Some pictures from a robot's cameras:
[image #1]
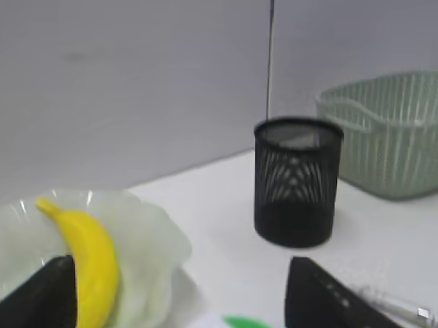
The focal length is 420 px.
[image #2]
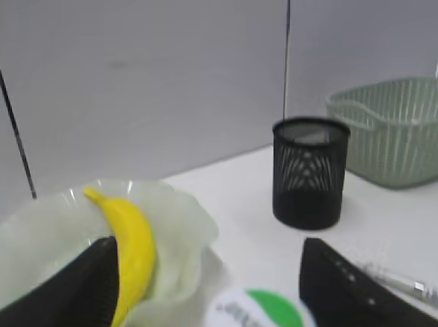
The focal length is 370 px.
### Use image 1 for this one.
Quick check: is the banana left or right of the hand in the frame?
left

